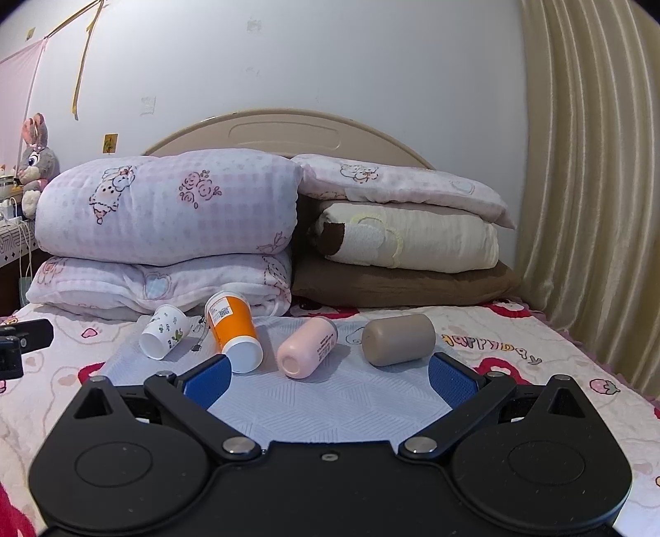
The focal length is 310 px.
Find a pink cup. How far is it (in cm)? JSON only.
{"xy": [307, 347], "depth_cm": 42.9}
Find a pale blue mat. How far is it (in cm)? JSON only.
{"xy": [338, 396], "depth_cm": 40.3}
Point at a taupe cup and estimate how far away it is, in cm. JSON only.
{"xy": [398, 338], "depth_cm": 45.3}
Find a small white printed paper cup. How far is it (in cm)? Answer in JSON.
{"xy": [163, 330], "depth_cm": 43.8}
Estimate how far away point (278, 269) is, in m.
0.650
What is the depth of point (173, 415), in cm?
6.8
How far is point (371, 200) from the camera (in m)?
0.708
